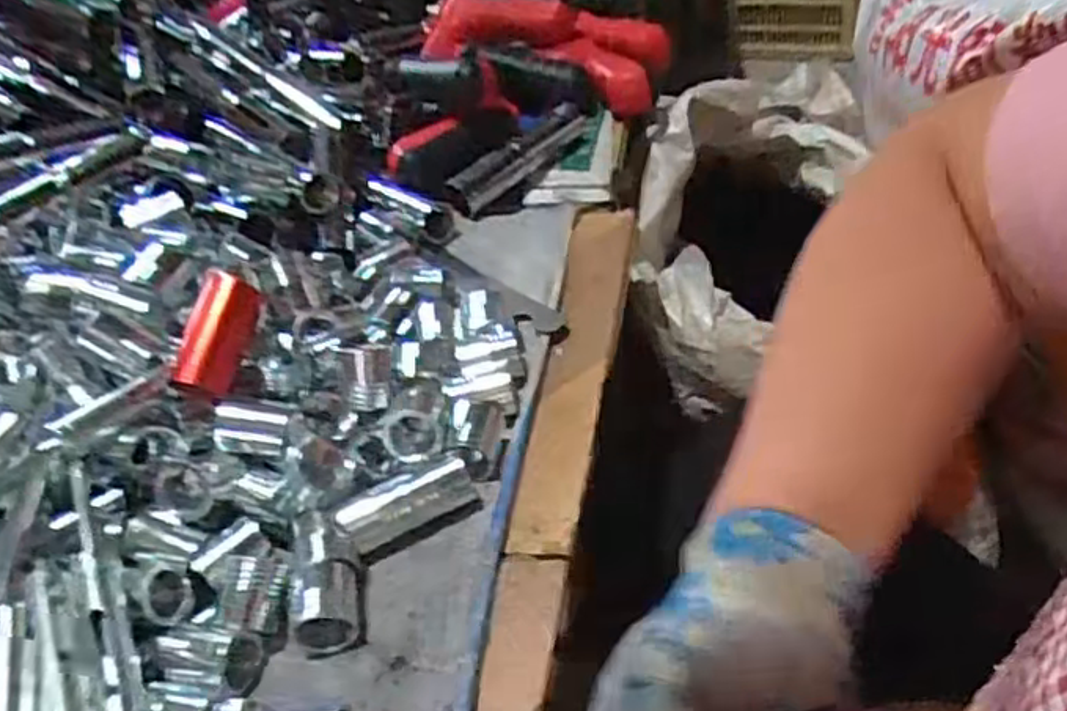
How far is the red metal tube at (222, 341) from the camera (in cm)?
46.7
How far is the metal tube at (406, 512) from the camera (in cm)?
45.5
